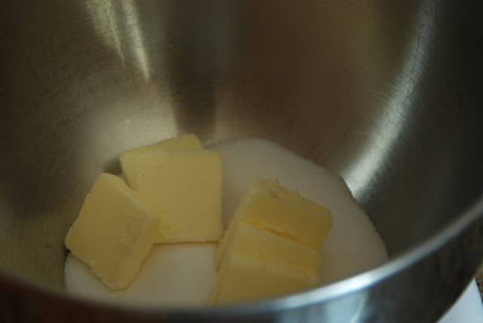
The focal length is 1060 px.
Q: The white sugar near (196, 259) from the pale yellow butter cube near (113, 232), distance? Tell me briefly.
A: approx 3.4 cm
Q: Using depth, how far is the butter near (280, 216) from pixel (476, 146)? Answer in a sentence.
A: The distance is about 7.6 cm.
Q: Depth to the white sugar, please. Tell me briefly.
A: Roughly 40.9 cm.
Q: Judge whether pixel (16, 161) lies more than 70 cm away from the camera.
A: No.
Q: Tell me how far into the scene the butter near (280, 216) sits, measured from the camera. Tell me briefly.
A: Roughly 39.3 cm from the viewpoint.
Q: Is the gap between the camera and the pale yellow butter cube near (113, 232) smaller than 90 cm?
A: Yes.
